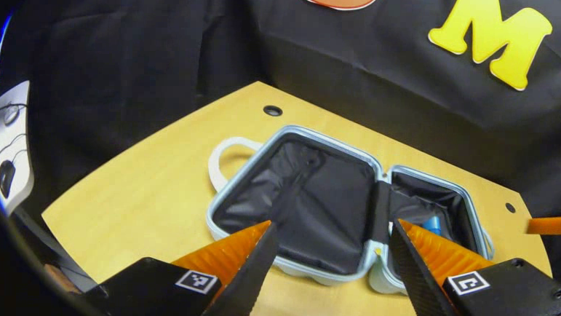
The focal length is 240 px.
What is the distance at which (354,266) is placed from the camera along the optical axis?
10.27 inches

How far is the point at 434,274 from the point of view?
7.4 cm

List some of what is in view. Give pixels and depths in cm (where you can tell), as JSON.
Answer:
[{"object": "wooden table", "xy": [153, 192], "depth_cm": 32.8}, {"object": "looped white handle", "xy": [224, 159]}]

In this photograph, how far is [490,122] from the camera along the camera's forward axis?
1.484 ft

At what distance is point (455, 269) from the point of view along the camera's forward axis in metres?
0.072

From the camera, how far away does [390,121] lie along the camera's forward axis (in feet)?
1.997

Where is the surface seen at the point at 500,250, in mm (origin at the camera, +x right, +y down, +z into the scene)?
(497, 296, 325)

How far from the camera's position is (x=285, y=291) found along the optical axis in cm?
26.2

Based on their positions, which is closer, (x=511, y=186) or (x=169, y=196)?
(x=169, y=196)

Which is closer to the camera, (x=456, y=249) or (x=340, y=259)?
(x=456, y=249)

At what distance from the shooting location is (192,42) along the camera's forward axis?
569 millimetres

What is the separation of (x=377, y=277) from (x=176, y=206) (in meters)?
0.306

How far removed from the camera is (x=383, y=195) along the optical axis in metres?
0.360

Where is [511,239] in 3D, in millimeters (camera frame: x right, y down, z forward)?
(585, 295, 350)

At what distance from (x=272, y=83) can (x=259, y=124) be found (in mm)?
240

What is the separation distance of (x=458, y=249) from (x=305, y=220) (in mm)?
247

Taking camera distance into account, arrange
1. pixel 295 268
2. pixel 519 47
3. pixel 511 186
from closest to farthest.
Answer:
pixel 295 268
pixel 519 47
pixel 511 186

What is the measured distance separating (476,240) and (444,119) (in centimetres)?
40.3
